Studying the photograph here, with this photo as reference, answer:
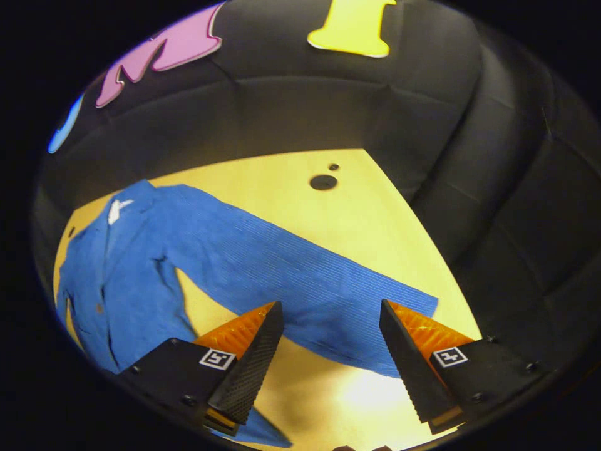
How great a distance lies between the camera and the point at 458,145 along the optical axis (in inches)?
15.12

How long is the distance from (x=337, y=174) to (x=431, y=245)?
0.241 metres

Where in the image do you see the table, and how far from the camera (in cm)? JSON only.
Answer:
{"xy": [277, 181], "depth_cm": 38.2}

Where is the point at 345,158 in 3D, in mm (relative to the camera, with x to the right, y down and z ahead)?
(104, -184, 445)

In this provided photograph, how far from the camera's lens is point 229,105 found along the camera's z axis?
32.6 centimetres

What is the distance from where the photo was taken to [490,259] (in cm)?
38.1

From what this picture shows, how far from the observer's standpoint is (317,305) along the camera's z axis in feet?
0.666

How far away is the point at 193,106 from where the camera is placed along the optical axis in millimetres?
300

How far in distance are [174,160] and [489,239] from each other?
2.986 ft

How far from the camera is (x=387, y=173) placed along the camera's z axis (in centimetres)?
54.2

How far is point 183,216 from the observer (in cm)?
31.9

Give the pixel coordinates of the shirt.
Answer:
(114, 282)

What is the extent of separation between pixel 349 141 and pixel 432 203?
358mm

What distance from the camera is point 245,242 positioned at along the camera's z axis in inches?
10.71

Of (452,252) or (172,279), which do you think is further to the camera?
(452,252)

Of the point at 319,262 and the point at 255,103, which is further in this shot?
the point at 255,103

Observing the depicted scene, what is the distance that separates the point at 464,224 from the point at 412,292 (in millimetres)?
467

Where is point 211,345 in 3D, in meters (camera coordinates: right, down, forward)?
(-0.051, 0.071, 0.082)

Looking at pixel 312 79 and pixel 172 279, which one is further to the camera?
pixel 312 79
